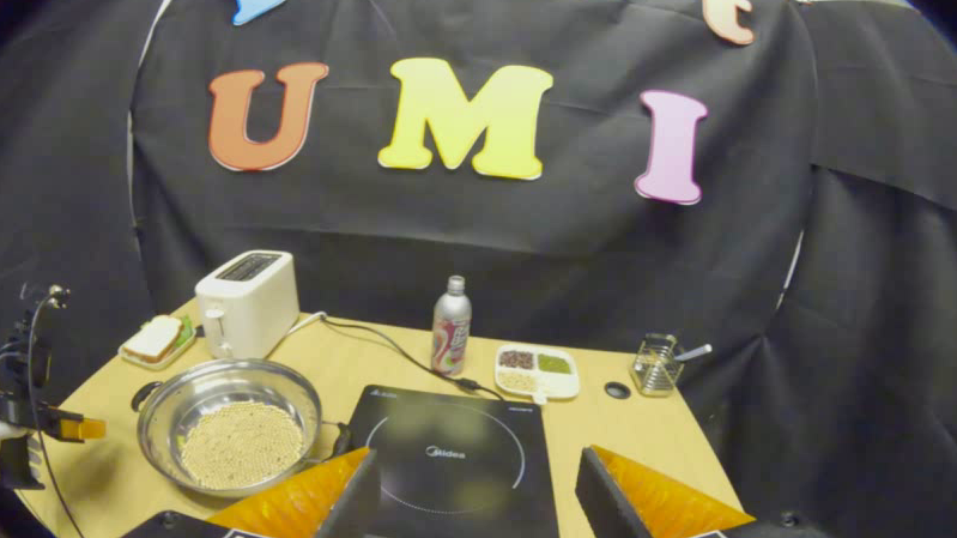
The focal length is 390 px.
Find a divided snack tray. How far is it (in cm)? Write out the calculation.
Pixel: (528, 367)
Edges: (494, 369), (578, 379)
Size in pixels = √((578 - 494)² + (379 - 369)²) = 85 px
True size ≈ 16.3 cm
Distance = focal length × true size / size in pixels = 390 × 16.3 / 85 = 74.8 cm
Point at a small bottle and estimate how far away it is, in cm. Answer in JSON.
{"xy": [454, 309], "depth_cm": 65.4}
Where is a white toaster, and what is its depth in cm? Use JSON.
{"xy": [247, 291], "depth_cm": 59.0}
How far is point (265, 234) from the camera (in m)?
0.86
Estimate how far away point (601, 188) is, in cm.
79.4
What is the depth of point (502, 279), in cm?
90.8
